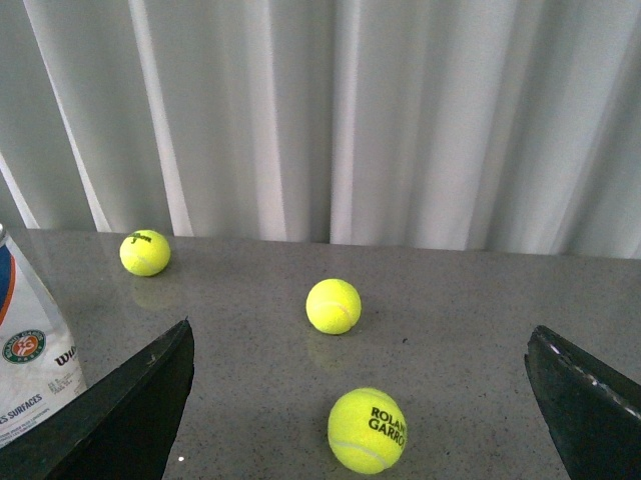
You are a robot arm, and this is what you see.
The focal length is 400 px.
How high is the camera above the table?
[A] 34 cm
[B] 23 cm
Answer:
[A] 34 cm
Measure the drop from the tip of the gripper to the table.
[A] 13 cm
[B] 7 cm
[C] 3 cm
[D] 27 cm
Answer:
[D] 27 cm
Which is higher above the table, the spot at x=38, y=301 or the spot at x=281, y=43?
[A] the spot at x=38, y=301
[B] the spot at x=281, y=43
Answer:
[B] the spot at x=281, y=43
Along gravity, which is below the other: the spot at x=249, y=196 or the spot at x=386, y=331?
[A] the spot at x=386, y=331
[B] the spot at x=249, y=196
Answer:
[A] the spot at x=386, y=331
